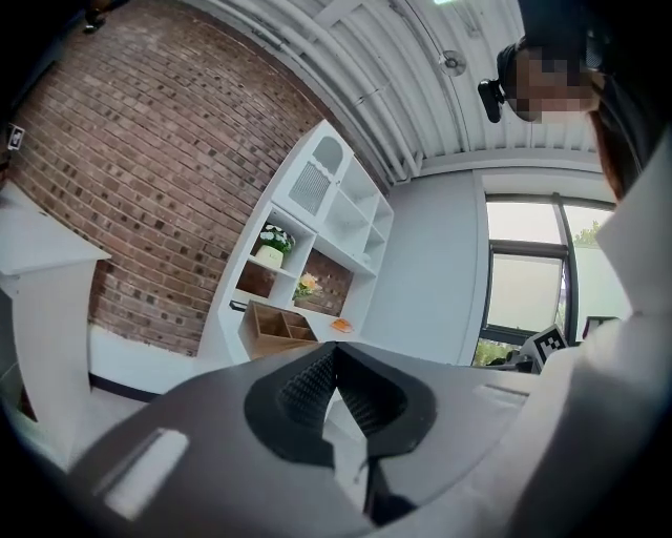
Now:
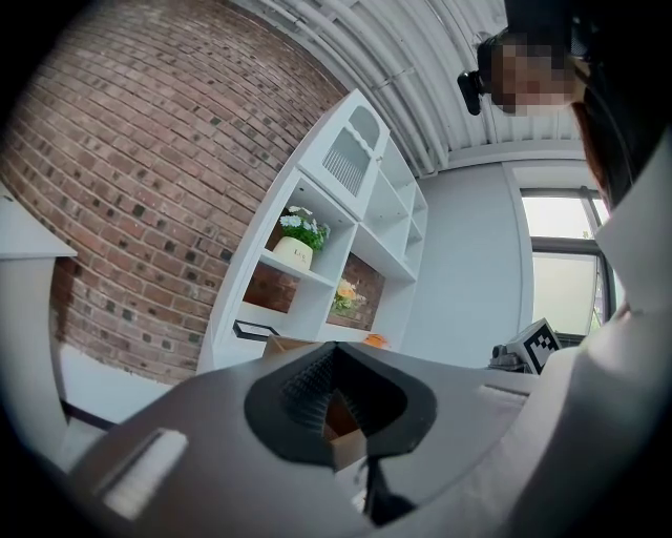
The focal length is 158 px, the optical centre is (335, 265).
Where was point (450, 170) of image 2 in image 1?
[422, 177]
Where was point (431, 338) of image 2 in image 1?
[391, 325]
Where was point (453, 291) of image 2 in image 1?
[412, 286]
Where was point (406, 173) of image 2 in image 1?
[371, 186]
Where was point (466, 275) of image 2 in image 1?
[424, 273]
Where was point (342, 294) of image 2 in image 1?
[305, 284]
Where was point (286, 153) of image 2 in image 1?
[268, 176]
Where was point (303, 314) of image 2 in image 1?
[278, 298]
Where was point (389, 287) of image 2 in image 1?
[355, 281]
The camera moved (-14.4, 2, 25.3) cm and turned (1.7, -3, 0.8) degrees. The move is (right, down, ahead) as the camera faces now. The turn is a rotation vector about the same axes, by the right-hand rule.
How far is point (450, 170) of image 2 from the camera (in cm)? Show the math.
Match in image 1: (422, 177)
Lens distortion: too large to triangulate
Estimated depth ~ 146.5 cm
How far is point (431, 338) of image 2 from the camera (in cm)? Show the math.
Match in image 1: (391, 325)
Lens distortion: too large to triangulate
Estimated depth ~ 103.2 cm
